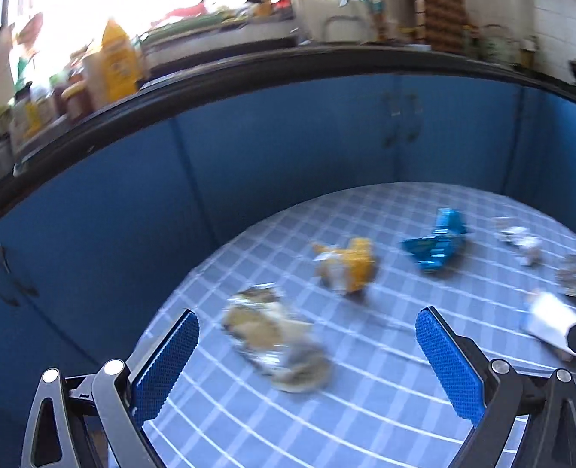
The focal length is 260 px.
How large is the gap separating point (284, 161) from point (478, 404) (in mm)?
373

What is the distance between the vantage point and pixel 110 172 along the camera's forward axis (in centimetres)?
27.5

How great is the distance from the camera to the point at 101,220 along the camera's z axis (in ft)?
0.979

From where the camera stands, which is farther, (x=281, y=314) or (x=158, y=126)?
(x=158, y=126)

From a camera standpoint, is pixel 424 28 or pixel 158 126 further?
pixel 424 28

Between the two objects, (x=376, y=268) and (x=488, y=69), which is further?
(x=488, y=69)

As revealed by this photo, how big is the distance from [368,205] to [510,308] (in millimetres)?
201

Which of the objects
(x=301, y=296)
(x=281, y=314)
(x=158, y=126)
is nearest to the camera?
(x=281, y=314)

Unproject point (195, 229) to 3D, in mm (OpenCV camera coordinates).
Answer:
(-137, -8, 374)

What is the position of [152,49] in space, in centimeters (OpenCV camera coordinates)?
(-36.8, -48.7, 50.7)

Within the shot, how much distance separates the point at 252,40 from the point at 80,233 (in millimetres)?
753

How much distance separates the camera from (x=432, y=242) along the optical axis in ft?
0.698

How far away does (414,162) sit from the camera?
0.506 meters

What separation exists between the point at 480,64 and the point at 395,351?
733 mm

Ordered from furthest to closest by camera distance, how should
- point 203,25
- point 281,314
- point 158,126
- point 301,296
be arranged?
1. point 203,25
2. point 158,126
3. point 301,296
4. point 281,314

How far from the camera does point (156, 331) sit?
0.212m

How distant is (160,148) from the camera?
29.3cm

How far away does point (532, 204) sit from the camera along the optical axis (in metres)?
0.946

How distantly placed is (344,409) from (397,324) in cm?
7.9

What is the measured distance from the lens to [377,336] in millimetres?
180

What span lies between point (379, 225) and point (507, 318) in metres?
0.168

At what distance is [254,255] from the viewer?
10.66 inches

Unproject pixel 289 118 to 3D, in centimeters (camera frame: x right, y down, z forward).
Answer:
(0.1, -16.3, 34.8)
